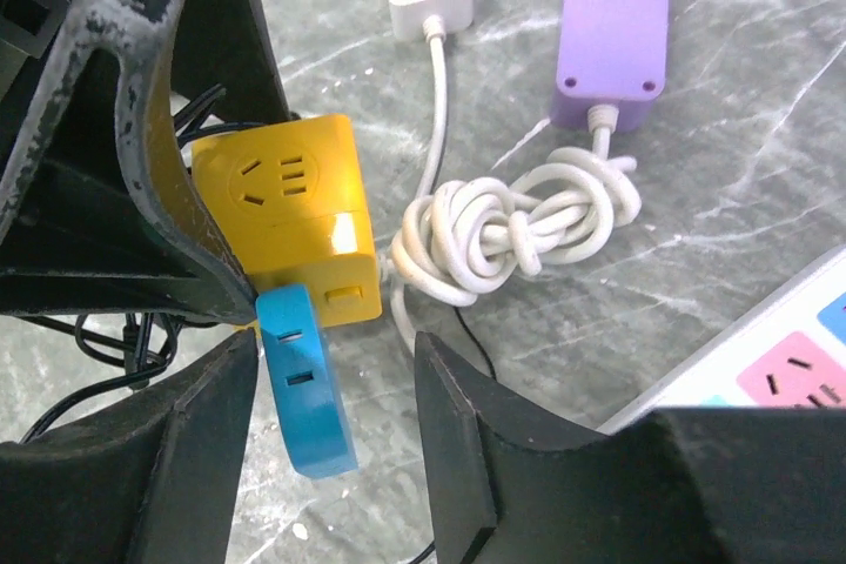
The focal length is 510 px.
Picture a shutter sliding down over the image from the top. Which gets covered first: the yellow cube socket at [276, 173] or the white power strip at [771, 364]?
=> The yellow cube socket
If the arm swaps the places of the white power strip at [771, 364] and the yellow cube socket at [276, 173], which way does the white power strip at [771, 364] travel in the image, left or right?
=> Left
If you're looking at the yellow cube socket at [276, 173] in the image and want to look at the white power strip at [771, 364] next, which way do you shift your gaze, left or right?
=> Right
